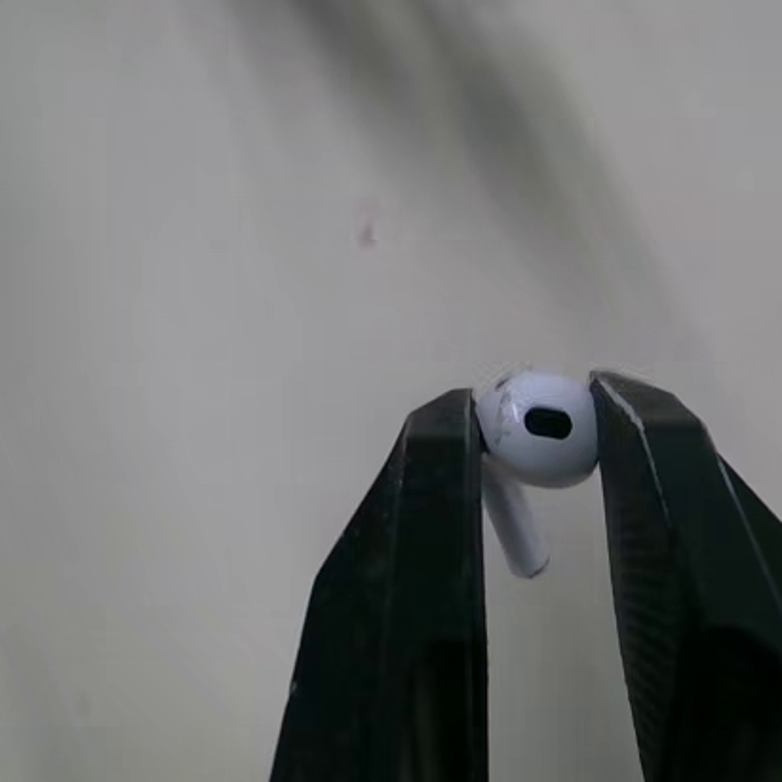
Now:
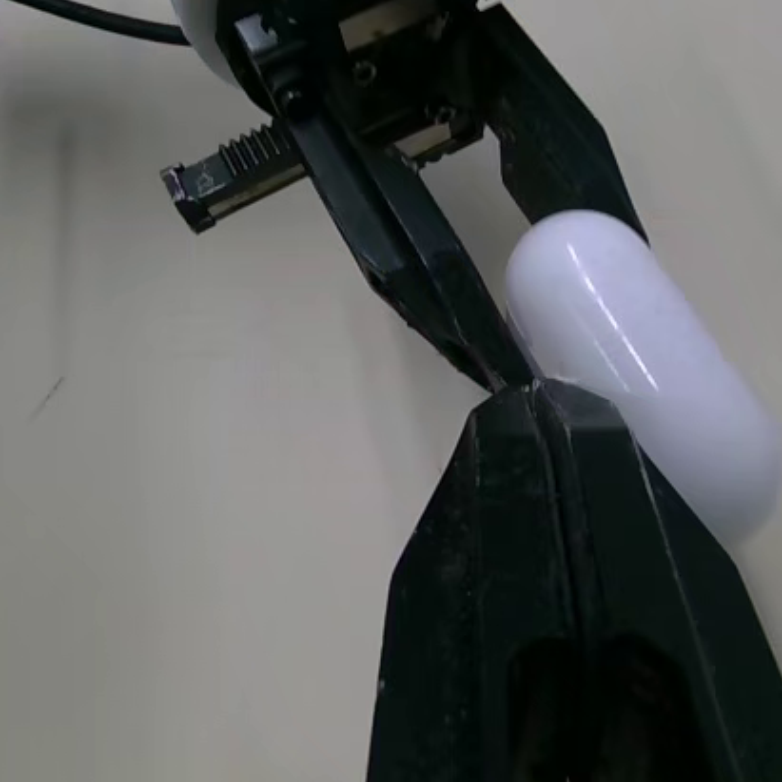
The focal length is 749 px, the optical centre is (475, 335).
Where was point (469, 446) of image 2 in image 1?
on the gripper
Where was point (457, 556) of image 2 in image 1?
on the gripper
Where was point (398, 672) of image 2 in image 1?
on the gripper
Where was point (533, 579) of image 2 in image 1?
on the gripper
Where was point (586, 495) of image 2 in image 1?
on the gripper
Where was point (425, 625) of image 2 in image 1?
on the gripper
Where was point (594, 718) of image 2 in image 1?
on the gripper
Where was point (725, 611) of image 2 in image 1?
on the gripper
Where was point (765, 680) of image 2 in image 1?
on the gripper
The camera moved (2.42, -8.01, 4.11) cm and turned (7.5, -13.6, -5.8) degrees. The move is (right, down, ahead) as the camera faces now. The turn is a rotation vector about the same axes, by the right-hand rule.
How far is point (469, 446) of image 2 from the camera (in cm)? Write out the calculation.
In image 1: it moves with the camera, so can't triangulate
Depth by eye ≈ 7.6 cm
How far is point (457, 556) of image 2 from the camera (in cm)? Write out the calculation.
In image 1: it moves with the camera, so can't triangulate
Depth by eye ≈ 6.6 cm
